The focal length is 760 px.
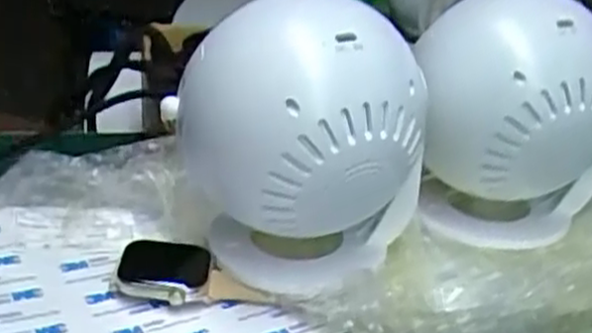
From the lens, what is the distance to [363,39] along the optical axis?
0.994 ft

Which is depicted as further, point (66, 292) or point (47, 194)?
point (47, 194)

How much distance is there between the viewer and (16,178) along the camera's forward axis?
39.6 centimetres

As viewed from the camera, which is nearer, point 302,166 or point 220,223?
point 302,166

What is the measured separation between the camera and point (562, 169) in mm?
382

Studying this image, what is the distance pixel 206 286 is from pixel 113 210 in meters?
0.087

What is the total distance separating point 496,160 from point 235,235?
12.8 cm

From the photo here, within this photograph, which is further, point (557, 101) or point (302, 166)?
point (557, 101)

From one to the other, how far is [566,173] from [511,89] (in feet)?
0.208

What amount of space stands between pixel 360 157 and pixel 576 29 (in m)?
0.135

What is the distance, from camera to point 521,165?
1.199ft

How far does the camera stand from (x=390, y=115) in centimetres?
30.3

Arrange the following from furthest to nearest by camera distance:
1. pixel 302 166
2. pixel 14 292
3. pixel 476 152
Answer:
pixel 476 152 > pixel 14 292 > pixel 302 166

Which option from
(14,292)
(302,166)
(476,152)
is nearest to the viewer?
(302,166)

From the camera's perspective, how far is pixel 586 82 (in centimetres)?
35.5

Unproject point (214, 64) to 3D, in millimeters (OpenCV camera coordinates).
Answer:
(-33, -41, 309)

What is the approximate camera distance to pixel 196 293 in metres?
0.329

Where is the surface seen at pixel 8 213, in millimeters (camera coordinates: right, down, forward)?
(-145, 24, 375)

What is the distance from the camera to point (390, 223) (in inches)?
14.54

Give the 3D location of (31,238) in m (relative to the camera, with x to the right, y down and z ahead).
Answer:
(-0.129, 0.035, 0.363)

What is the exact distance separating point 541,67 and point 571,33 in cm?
2.3

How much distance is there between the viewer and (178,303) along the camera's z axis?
32.6 centimetres

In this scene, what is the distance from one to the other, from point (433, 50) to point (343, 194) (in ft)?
0.330
